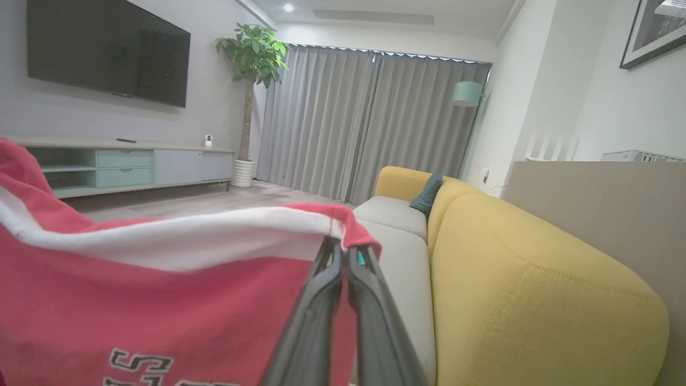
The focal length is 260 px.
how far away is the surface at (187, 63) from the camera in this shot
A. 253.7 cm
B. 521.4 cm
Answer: A
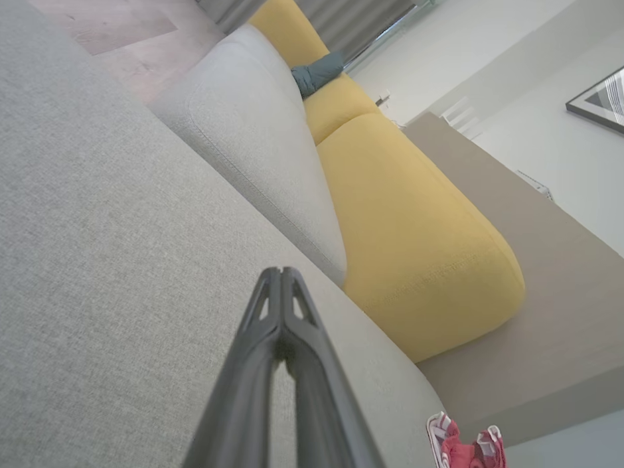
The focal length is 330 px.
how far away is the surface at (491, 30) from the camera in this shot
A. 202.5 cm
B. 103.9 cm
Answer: A
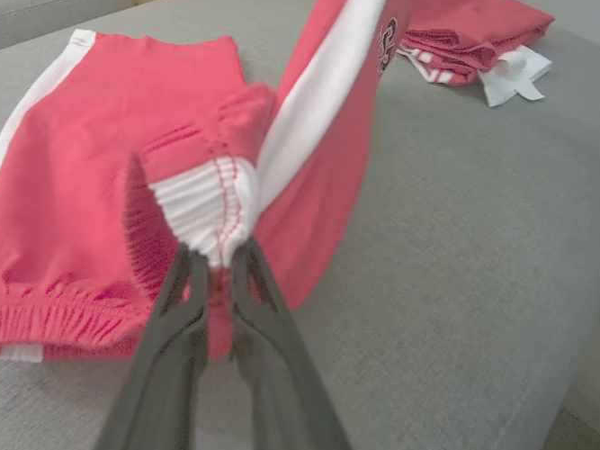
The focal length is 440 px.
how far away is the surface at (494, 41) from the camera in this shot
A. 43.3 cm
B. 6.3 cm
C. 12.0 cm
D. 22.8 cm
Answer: A
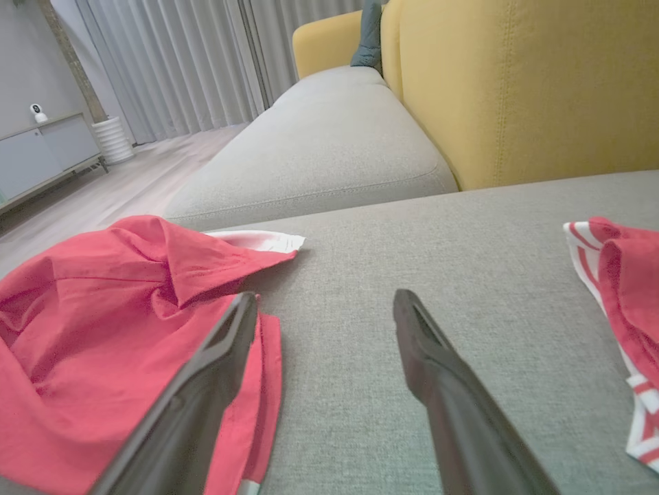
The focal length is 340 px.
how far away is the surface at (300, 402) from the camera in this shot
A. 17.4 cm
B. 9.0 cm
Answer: A
